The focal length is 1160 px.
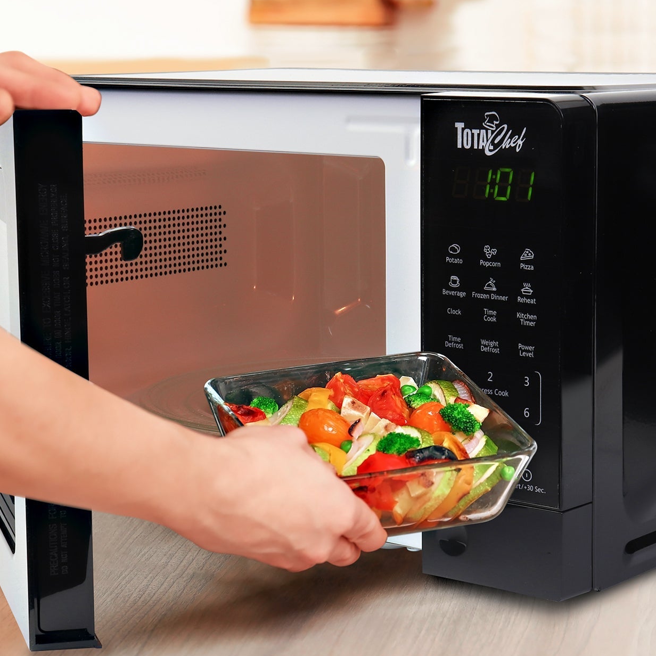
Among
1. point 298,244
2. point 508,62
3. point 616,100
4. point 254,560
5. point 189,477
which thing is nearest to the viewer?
point 189,477

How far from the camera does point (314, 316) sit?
1.21m

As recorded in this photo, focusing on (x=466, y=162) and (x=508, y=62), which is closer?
(x=466, y=162)

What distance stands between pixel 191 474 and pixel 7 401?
0.34ft

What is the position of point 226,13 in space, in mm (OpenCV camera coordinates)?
(-246, -762, 2804)

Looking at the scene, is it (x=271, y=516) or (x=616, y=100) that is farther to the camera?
(x=616, y=100)

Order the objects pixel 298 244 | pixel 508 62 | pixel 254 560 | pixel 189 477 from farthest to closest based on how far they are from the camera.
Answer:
1. pixel 508 62
2. pixel 298 244
3. pixel 254 560
4. pixel 189 477

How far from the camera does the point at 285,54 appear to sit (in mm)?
2663

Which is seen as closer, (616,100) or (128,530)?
(616,100)

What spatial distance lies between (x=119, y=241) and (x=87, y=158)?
1.09 ft

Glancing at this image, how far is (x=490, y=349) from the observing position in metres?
0.70

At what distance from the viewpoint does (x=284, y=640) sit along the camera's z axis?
2.23 feet

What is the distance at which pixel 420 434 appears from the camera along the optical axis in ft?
2.04

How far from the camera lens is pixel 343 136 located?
2.47ft

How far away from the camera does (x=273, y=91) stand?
30.8 inches

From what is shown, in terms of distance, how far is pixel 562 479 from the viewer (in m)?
0.68

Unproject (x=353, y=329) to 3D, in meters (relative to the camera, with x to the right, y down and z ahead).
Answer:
(0.03, 0.00, 1.20)

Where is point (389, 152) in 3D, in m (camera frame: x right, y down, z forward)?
(0.04, -0.11, 0.73)

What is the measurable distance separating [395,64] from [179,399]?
1.78 metres

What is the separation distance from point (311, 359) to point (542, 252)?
1.65 feet

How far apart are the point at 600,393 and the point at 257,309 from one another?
1.70 ft

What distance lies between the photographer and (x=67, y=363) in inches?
24.9

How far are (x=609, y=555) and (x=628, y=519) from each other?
26 mm
